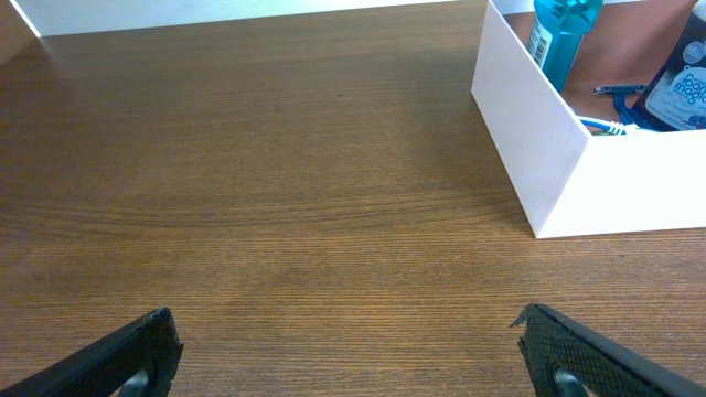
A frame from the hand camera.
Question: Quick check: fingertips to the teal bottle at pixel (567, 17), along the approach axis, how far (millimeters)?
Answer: 196

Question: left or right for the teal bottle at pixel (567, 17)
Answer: right

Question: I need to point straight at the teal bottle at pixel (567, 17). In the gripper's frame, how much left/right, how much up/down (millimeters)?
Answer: 143 to the right, 77 up

